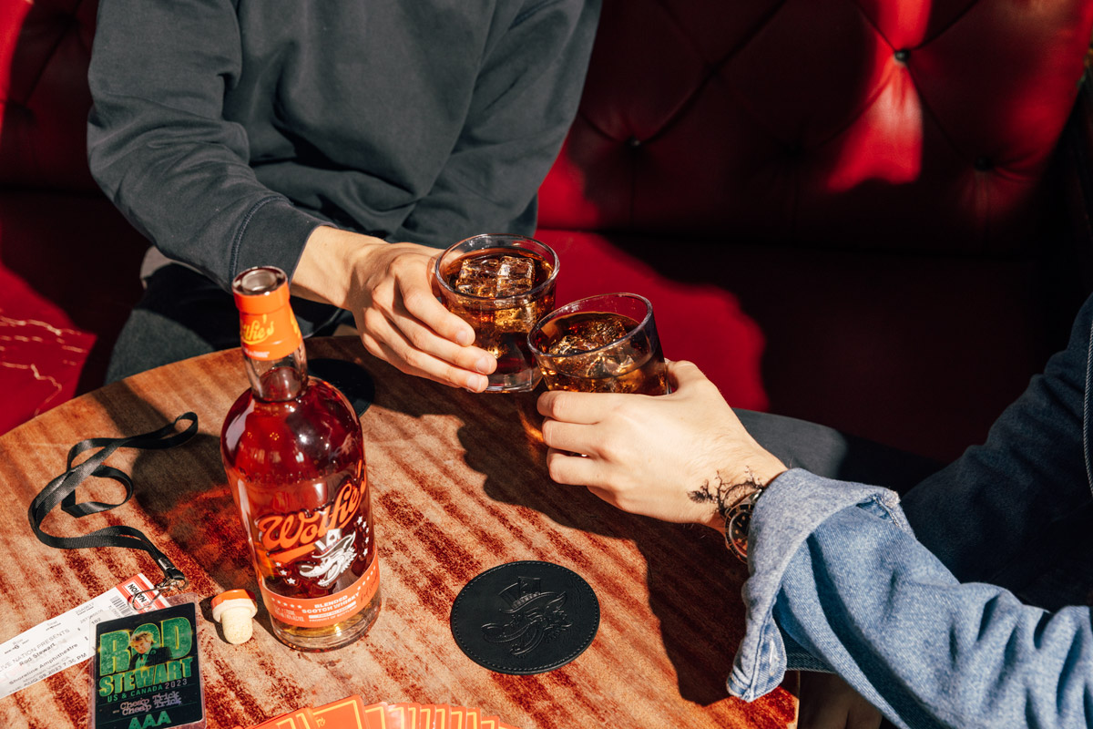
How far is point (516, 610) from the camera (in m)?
0.830
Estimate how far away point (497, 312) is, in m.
0.950
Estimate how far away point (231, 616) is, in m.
0.797
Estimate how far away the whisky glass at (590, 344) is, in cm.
86.8
